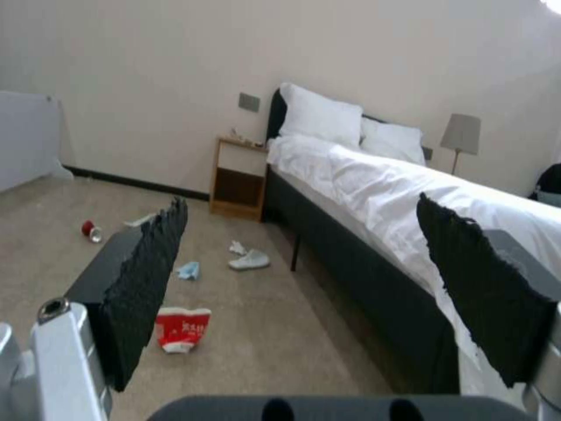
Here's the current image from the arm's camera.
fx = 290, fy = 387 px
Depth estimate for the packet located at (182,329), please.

I'd say 0.9 m.

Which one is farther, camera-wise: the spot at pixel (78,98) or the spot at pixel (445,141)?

The spot at pixel (445,141), it's more distant.

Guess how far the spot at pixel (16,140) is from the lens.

Maybe 1.6 m.

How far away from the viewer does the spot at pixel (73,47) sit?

It's 2.0 m away.

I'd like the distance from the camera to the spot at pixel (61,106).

The spot at pixel (61,106) sits about 2.1 m away.

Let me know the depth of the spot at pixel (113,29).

Roughly 2.1 m from the viewpoint.

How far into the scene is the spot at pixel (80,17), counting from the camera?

The camera is 2.0 m from the spot at pixel (80,17).

